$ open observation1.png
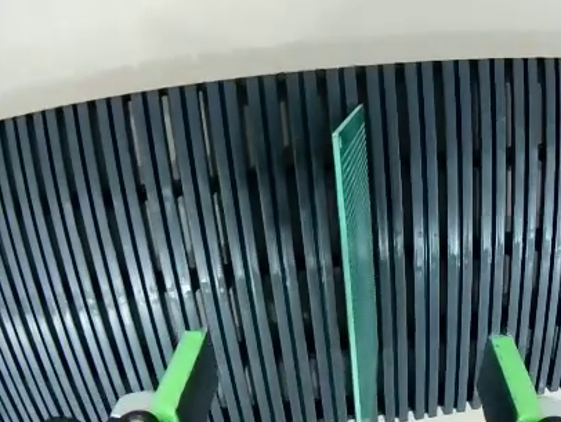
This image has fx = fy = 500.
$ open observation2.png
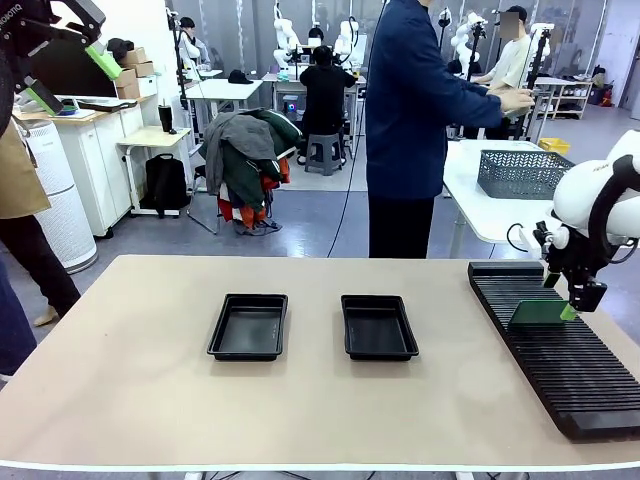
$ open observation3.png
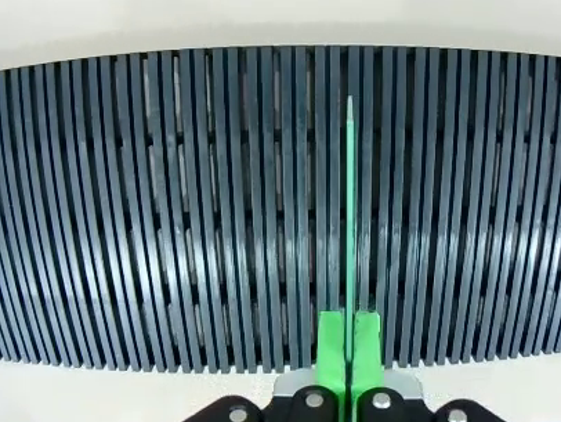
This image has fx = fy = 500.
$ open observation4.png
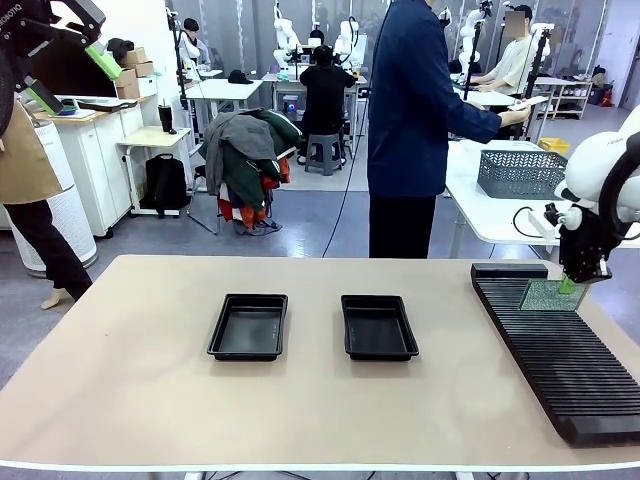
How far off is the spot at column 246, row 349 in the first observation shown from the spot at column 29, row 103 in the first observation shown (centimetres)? 15.7
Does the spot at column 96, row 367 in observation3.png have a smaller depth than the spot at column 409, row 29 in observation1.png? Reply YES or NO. NO
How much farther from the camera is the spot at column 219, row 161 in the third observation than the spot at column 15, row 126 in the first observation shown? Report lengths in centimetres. 4.4
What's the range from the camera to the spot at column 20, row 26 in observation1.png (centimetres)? 20.2
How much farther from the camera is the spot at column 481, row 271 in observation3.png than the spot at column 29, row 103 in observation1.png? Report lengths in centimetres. 4.0
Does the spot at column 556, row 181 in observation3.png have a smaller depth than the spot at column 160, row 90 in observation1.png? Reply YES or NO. NO
